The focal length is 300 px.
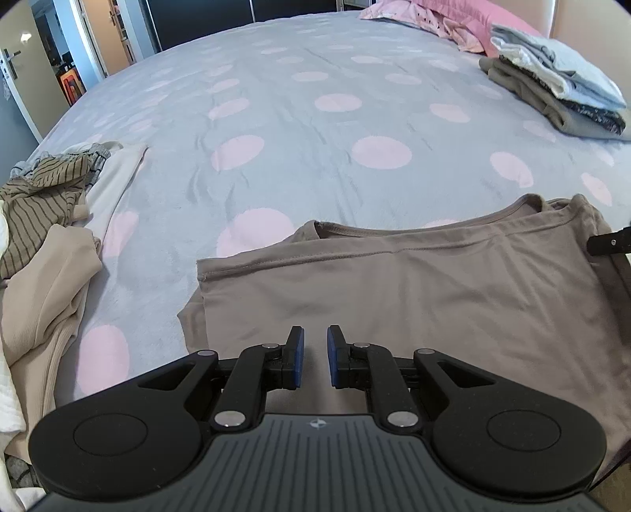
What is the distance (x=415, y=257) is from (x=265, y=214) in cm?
14.5

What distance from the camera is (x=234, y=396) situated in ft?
0.224

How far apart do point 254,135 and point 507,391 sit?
0.396 m

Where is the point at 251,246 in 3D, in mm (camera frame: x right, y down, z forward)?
(-58, -15, 258)

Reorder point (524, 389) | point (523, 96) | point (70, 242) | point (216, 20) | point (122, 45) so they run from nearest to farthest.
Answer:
1. point (524, 389)
2. point (70, 242)
3. point (523, 96)
4. point (216, 20)
5. point (122, 45)

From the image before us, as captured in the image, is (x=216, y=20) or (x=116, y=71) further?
(x=116, y=71)

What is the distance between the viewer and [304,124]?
1.233ft

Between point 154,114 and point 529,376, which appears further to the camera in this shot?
point 154,114

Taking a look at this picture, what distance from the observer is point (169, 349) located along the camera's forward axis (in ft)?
0.681

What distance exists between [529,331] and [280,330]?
19.2 centimetres

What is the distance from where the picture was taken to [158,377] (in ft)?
0.240

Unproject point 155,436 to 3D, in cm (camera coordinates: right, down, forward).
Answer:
(-3.5, 3.7, 4.8)

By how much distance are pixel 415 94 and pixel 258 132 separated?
280 mm

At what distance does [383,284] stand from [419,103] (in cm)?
35.7

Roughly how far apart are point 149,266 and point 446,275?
0.883 feet

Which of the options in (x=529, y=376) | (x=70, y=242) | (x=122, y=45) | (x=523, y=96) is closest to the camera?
(x=529, y=376)

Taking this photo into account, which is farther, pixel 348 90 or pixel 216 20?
pixel 216 20

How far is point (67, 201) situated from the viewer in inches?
10.71

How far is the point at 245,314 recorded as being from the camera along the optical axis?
198mm

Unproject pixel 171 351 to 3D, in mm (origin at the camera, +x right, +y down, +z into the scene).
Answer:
(-116, 71, 206)

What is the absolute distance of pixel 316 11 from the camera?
5.601 ft

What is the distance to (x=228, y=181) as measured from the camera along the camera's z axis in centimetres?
31.5

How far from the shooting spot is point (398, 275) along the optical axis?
21.9cm
